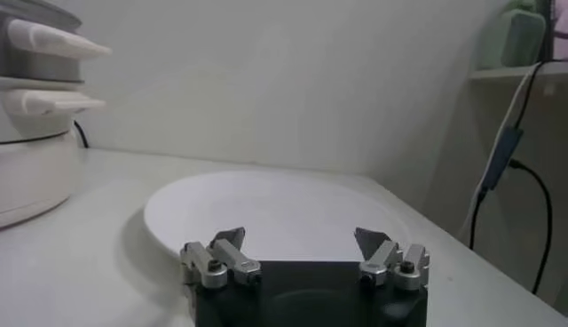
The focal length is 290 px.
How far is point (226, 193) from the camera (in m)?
0.432
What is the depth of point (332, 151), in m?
0.689
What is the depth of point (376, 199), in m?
0.553
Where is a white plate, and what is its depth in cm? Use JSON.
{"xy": [300, 213], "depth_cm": 41.6}
